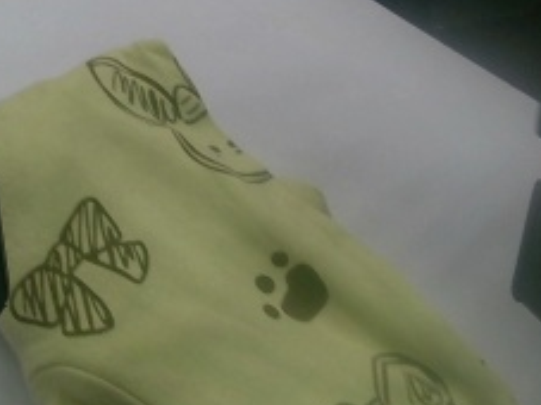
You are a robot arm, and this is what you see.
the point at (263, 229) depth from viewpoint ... 19.2 centimeters
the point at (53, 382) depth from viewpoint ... 13.9 centimeters
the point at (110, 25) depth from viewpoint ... 32.5 centimeters
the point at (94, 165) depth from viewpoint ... 16.8 centimeters
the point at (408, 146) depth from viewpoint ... 34.5 centimeters
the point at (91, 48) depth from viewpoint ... 30.1 centimeters
